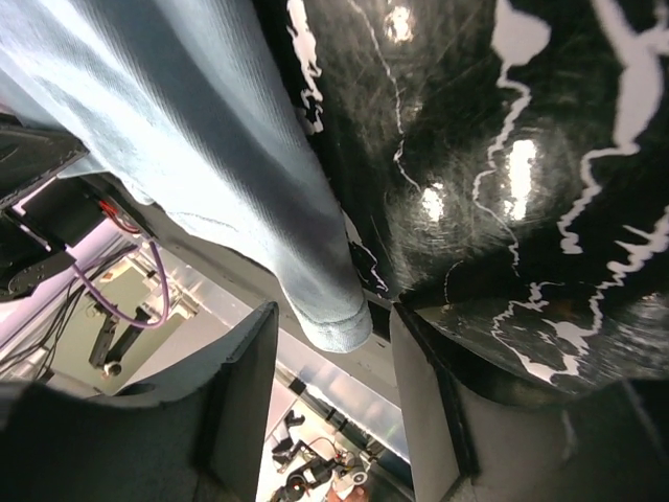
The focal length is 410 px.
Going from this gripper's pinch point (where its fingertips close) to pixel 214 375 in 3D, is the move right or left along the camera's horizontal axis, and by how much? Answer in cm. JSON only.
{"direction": "left", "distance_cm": 2.3}

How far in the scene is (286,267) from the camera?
126mm

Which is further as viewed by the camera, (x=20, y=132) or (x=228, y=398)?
(x=20, y=132)

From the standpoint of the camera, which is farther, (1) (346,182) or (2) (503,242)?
(1) (346,182)

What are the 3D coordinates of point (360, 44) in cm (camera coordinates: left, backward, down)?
(-0.4, -6.9, -3.6)

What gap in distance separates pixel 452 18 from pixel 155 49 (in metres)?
0.060

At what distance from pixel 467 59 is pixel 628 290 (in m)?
0.050

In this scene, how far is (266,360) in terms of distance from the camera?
11.9 cm

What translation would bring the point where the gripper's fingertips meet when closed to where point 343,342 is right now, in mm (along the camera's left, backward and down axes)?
(-4, -4, 13)

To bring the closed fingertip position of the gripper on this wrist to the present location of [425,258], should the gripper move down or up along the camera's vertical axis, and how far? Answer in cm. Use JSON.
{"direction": "up", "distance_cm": 1.8}

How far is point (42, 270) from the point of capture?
0.416m

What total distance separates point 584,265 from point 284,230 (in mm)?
70

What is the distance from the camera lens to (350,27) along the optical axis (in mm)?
67

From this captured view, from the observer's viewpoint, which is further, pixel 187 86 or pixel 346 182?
pixel 346 182

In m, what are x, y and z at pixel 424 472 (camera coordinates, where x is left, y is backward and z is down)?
(-0.020, -0.094, 0.050)

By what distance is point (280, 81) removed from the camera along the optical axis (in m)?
0.088

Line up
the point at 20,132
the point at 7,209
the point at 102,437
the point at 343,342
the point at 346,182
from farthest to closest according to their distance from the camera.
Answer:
the point at 7,209 > the point at 20,132 > the point at 343,342 > the point at 346,182 > the point at 102,437

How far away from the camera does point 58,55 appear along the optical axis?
119 mm

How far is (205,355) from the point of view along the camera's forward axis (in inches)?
3.70

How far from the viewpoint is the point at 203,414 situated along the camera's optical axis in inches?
2.61

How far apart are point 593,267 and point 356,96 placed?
54 mm

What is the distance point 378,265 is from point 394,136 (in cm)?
5.9

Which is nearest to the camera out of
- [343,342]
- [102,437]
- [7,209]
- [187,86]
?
[102,437]

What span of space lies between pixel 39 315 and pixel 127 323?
0.643 m

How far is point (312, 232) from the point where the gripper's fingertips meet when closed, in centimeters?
4.2

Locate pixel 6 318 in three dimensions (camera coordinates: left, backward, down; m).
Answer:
(0.578, -0.705, 0.110)

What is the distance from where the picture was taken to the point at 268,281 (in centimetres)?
25.7
